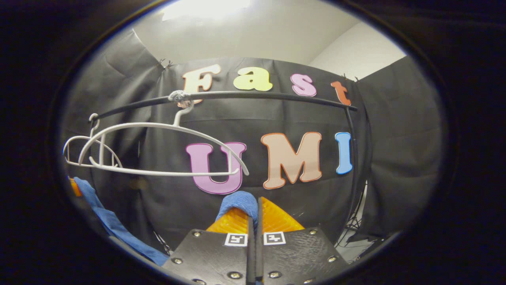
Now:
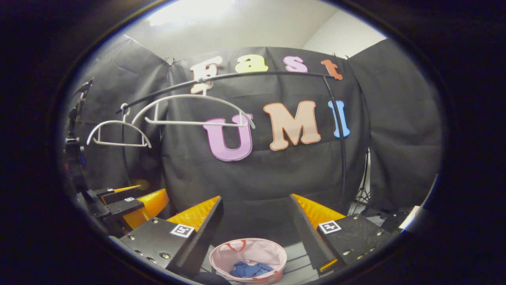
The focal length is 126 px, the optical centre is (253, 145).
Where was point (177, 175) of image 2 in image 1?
[155, 198]
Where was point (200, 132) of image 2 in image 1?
[182, 156]
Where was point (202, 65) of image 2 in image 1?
[197, 74]
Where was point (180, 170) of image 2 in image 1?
[158, 195]
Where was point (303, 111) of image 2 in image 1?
[306, 145]
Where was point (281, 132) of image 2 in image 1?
[278, 169]
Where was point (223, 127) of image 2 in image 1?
[209, 155]
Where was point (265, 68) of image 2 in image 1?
[269, 85]
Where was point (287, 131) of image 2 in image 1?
[285, 168]
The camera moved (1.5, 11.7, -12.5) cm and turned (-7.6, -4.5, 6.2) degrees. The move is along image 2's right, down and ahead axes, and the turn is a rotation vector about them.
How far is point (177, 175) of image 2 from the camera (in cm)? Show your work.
In image 1: (155, 198)
Lens distortion: too large to triangulate
Depth by eye ≈ 69.6 cm
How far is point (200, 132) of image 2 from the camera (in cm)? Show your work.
In image 1: (182, 156)
Lens distortion: too large to triangulate
Depth by eye ≈ 73.3 cm
